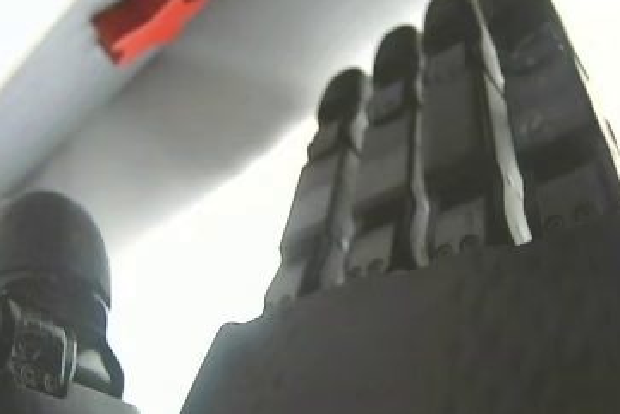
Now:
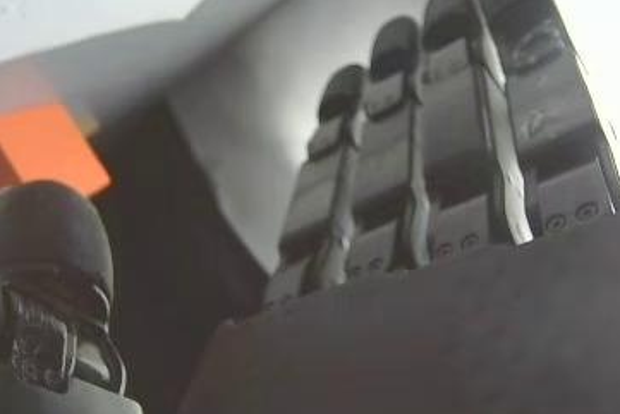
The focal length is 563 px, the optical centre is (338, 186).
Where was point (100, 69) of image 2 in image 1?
out of view
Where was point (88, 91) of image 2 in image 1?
out of view
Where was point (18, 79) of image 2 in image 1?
out of view
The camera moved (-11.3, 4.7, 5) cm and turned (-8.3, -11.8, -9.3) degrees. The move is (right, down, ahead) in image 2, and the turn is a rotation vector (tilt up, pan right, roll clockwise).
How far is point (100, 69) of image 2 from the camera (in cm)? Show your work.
Match in image 1: out of view, so can't triangulate
Depth by eye ≈ 32.6 cm
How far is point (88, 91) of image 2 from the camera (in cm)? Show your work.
Match in image 1: out of view, so can't triangulate
Depth by eye ≈ 36.9 cm
